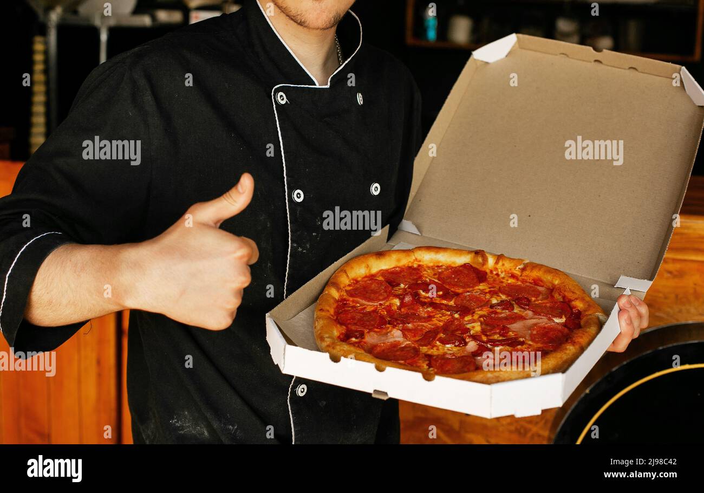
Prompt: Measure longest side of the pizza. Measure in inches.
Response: 12.5

